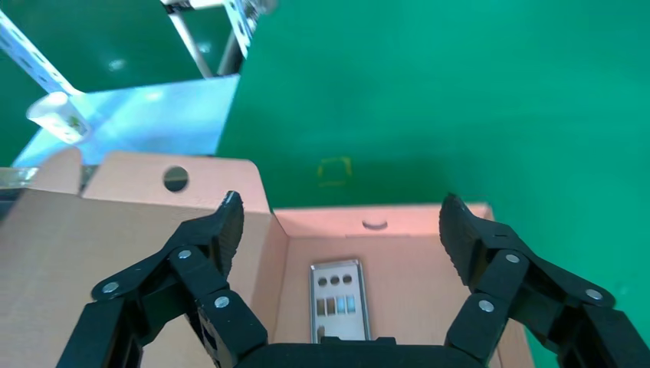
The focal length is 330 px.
Question: Give me the range from the camera to the box floor near (406,283). [mm]
Answer: 286

Question: Given pixel (481,26) and pixel (617,109), return the one closer to the camera.
Answer: pixel (617,109)

Question: Estimate the real-world distance between pixel (569,295) and the box floor near (406,283). [mm]
Answer: 198

Question: Estimate depth: pixel (569,295). [mm]
Answer: 95

Question: How much further from the camera does pixel (357,51) appear to be than pixel (337,167), in mm?
Answer: 113

Question: Is it pixel (60,199) or pixel (162,110) that's farther from the camera?
Answer: pixel (162,110)

